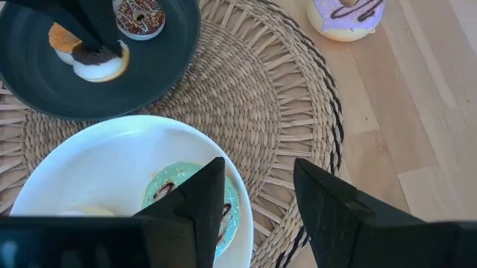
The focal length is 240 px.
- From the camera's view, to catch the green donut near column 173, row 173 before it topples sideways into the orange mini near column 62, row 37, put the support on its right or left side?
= left
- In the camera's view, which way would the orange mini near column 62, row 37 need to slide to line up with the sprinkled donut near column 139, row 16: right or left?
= right
